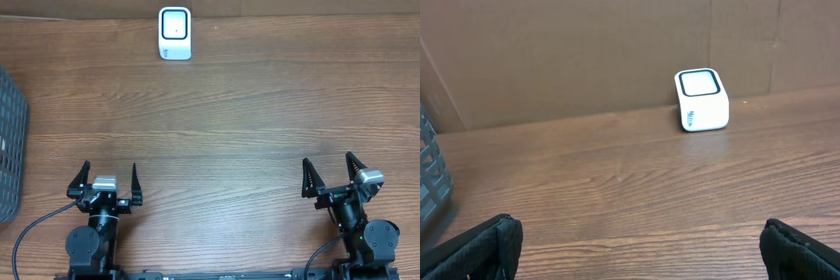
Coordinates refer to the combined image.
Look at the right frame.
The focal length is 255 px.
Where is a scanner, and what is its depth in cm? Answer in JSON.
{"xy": [701, 98], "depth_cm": 47.1}
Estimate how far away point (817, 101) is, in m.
0.54
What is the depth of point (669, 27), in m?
0.55
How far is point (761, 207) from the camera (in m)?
0.31
